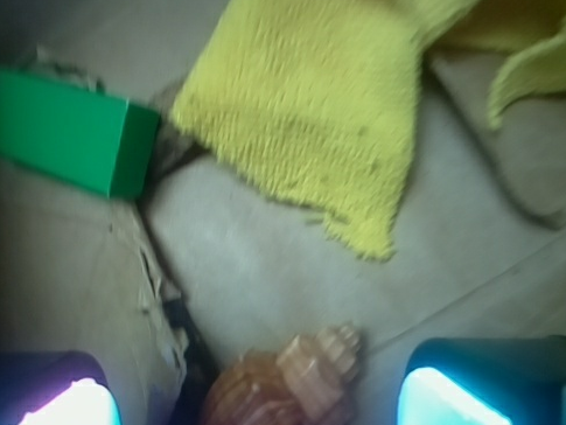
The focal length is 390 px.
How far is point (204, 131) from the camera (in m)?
0.113
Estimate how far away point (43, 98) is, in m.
0.122
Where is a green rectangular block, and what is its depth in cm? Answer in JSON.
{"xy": [74, 130], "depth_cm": 11.8}
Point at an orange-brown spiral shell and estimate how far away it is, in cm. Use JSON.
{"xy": [265, 412], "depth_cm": 9.0}
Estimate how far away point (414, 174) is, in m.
0.118
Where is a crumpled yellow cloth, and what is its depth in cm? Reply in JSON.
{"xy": [342, 98], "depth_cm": 10.6}
